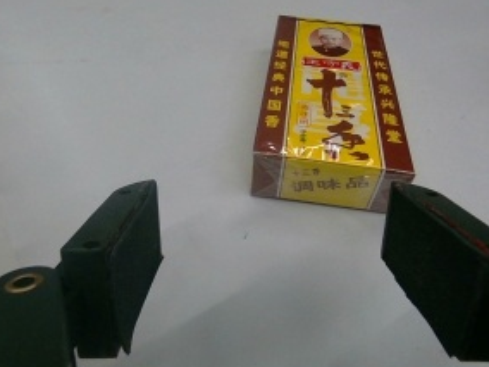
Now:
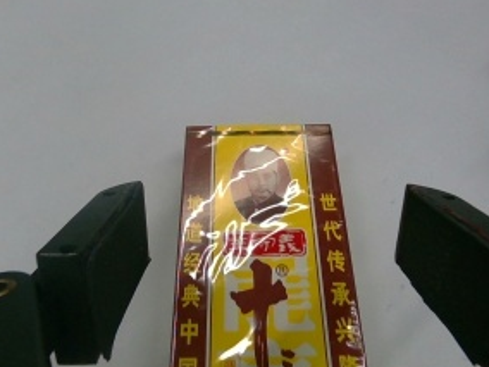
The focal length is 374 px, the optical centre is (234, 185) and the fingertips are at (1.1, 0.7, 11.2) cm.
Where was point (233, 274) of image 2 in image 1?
[308, 72]
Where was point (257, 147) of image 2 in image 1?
[328, 27]
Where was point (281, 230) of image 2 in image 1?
[343, 60]
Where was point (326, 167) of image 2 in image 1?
[376, 40]
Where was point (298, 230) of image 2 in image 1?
[355, 61]
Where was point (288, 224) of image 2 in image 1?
[348, 58]
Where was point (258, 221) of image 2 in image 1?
[327, 55]
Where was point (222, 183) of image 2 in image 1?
[303, 38]
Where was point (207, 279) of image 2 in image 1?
[290, 72]
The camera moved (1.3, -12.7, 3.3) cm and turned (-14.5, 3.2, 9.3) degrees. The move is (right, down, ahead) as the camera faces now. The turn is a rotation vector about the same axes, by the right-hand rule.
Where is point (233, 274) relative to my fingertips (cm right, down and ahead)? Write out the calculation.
In image 1: (308, 72)
Lens distortion: small
Without the rotation = (308, 72) rotated by (14.5, -3.2, -9.3) degrees = (265, -51)
Disparity in y = -51 - 274 = -325 px
Pixels from centre = -51 - 185 = -236 px
Depth = (focal length · move down - pixels from centre · move ahead) / disparity = (374 · (-12.7) - (-236) · 3.3) / (-325) = (-4749.8 - (-778.8)) / (-325) = -3971 / (-325) = 12.2 cm
Right of the camera = (x - centre x) · depth / focal length = (233 - 234) · 12.2 / 374 = 0.0 cm
Down from the camera = (y - centre y) · depth / focal length = (274 - 185) · 12.2 / 374 = 2.9 cm
From the fingertips = (right, down, depth) - fingertips = (0.0, 2.9, 12.2) - (1.1, 0.7, 11.2) = (-1.1, 2.2, 1.0) cm
If I closed now, would that point be between the fingertips? no
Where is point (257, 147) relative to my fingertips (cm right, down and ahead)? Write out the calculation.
In image 1: (328, 27)
Lens distortion: small
Without the rotation = (328, 27) rotated by (14.5, -3.2, -9.3) degrees = (280, -112)
Disparity in y = -112 - 147 = -259 px
Pixels from centre = -112 - 185 = -297 px
Depth = (focal length · move down - pixels from centre · move ahead) / disparity = (374 · (-12.7) - (-297) · 3.3) / (-259) = (-4749.8 - (-980.1)) / (-259) = -3769.7 / (-259) = 14.6 cm
Right of the camera = (x - centre x) · depth / focal length = (257 - 234) · 14.6 / 374 = 0.9 cm
Down from the camera = (y - centre y) · depth / focal length = (147 - 185) · 14.6 / 374 = -1.5 cm
From the fingertips = (right, down, depth) - fingertips = (0.9, -1.5, 14.6) - (1.1, 0.7, 11.2) = (-0.2, -2.2, 3.4) cm
If I closed now, would that point be between the fingertips? no
